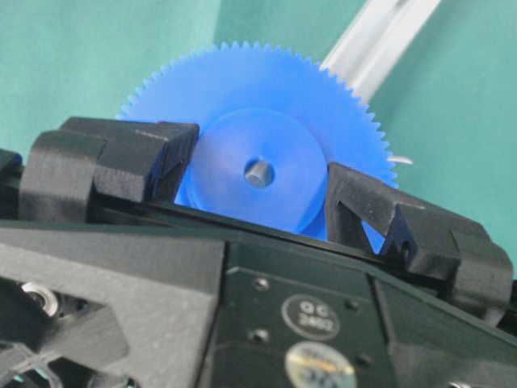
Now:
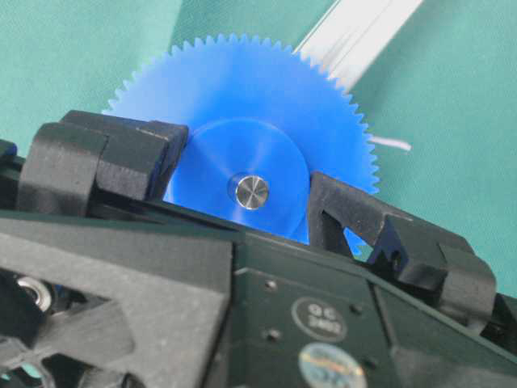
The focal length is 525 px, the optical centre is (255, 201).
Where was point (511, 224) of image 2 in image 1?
[516, 223]
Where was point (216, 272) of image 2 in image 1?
moved
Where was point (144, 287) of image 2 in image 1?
moved
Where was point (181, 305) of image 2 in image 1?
moved
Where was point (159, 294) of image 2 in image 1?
moved
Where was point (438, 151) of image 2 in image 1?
[452, 161]
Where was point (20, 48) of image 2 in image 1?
[98, 76]
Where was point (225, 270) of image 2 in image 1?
moved
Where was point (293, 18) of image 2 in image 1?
[328, 48]
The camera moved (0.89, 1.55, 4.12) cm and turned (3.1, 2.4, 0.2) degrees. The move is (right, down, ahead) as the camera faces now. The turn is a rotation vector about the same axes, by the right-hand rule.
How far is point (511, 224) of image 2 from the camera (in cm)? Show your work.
Same point in image 1: (516, 223)
Lens distortion: small
With the camera's turn undone = (516, 223) rotated by (-3.1, -2.4, -0.2) degrees = (490, 250)
Parallax in y = 250 − 224 = 26 px
Pixels from centre = 250 − 201 = 49 px
Depth = (focal length × move down − pixels from centre × move ahead) ÷ parallax = (525 × 1.55 − 49 × 4.12) ÷ 26 = (813.75 − 201.88) ÷ 26 = 611.87 ÷ 26 = 23.5 cm
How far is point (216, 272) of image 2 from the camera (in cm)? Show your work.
Same point in image 1: it moved, so can't triangulate
Depth by eye ≈ 9.4 cm
